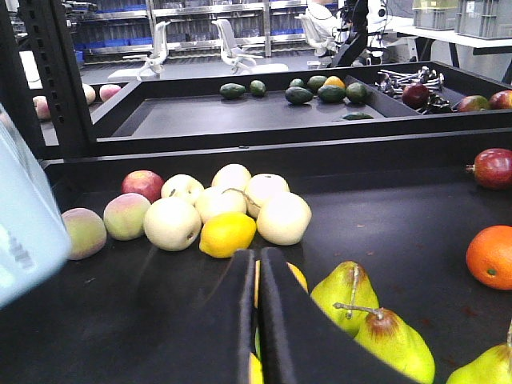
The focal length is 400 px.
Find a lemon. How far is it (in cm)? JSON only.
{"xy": [228, 232], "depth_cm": 57.5}
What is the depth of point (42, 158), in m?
0.92
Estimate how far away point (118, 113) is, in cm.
125.3
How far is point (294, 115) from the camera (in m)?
1.27
